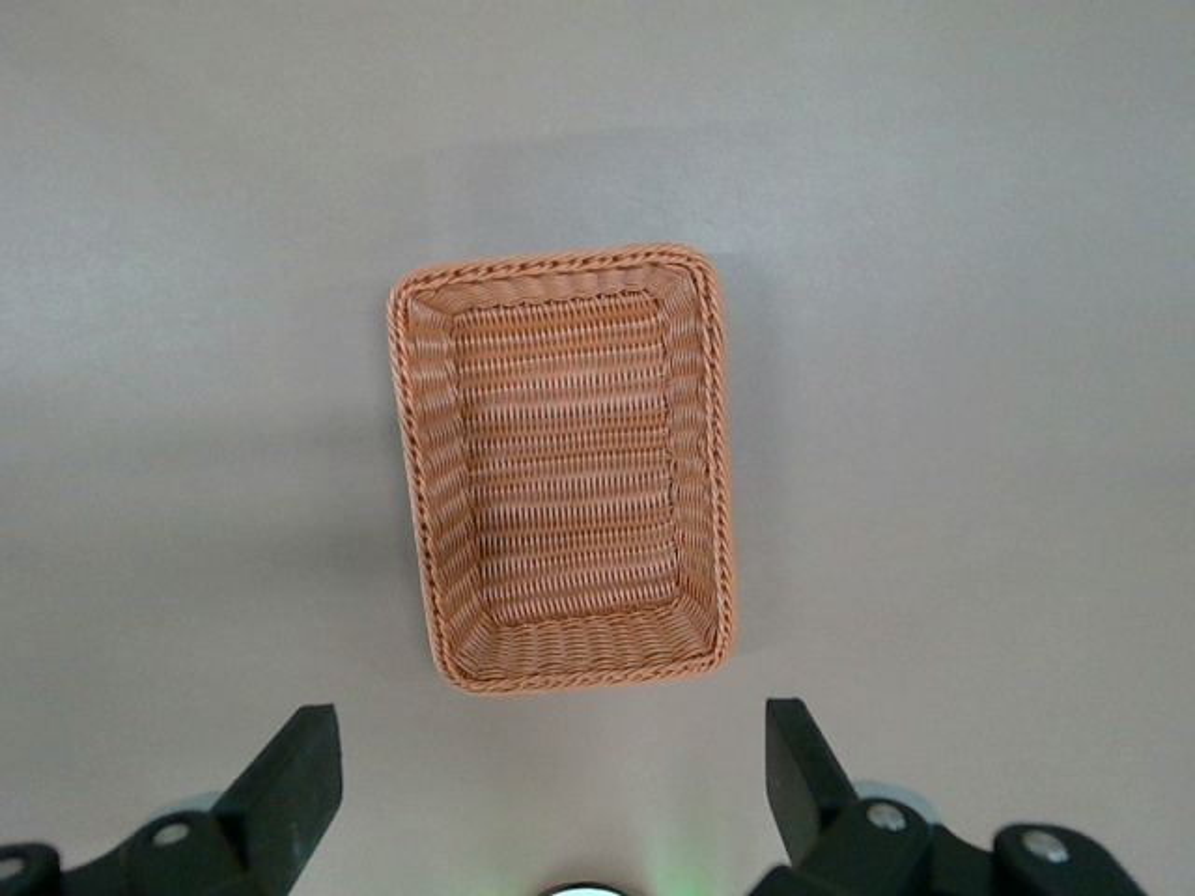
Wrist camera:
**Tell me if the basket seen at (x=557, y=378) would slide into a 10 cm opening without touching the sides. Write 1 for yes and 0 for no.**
0

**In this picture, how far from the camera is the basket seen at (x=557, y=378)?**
Approx. 591 mm.

